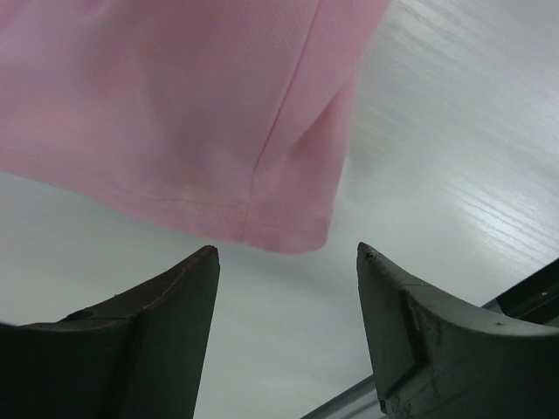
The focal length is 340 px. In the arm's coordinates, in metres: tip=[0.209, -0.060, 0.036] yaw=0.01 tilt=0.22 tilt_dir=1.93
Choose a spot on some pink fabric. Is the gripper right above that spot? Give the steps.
Pink fabric: pixel (196, 115)
Spot straight below the gripper: (290, 216)
Offset right in the image ≈ -0.037 m
Offset up in the image ≈ 0.052 m
Image right, in the arm's axes = (cos(yaw), sin(yaw)) = (cos(0.01), sin(0.01)) = (1.000, 0.010)
Image up, in the arm's axes = (-sin(yaw), cos(yaw)) = (-0.010, 1.000)
Move = offset right × image right + offset up × image up = -0.037 × (1.000, 0.010) + 0.052 × (-0.010, 1.000) = (-0.038, 0.052) m
Goal = tip + move = (0.209, -0.060) + (-0.038, 0.052) = (0.171, -0.008) m
Length of the move = √((-0.038)² + 0.052²) = 0.064 m
Lined up (within 0.02 m)? 0.064 ≥ 0.02, so no
